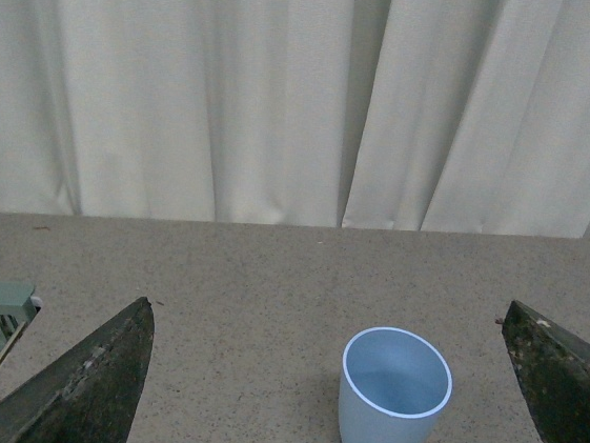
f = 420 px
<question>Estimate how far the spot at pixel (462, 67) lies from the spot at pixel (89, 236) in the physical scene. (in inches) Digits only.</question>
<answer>22.4</answer>
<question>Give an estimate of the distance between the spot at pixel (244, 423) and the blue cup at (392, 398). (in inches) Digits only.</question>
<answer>5.2</answer>
